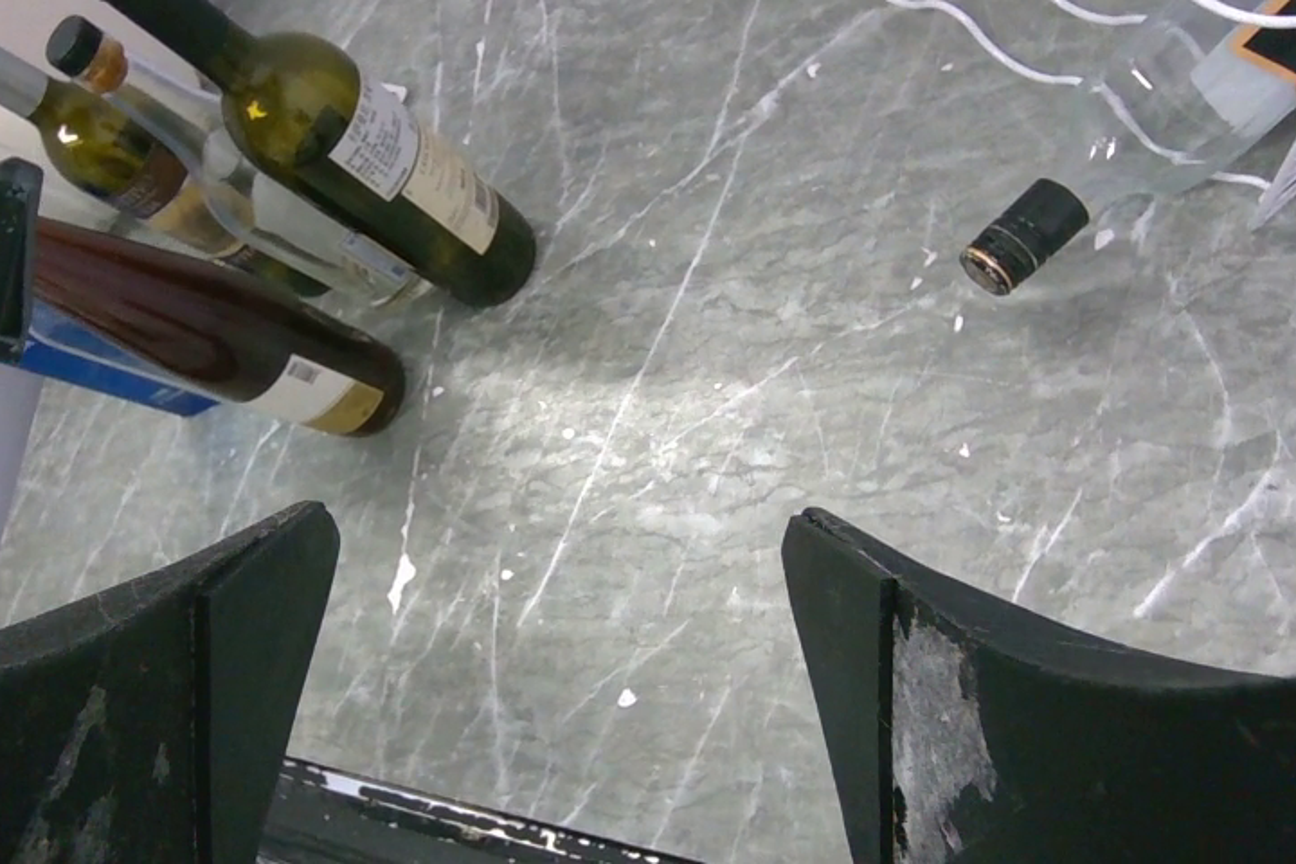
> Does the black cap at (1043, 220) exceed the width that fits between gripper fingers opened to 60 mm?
Nope
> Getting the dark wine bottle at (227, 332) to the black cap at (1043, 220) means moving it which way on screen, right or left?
Right
